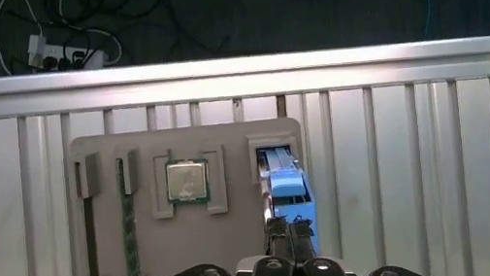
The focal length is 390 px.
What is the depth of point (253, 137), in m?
0.330
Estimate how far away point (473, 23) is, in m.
1.168
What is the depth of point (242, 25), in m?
1.156
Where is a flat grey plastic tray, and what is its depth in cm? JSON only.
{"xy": [226, 256], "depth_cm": 33.9}
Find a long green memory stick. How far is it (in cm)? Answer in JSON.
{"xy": [126, 226], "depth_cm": 31.9}
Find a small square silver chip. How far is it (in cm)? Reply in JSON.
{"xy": [185, 181], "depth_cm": 32.8}
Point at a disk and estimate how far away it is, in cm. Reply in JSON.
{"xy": [282, 173], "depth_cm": 20.0}
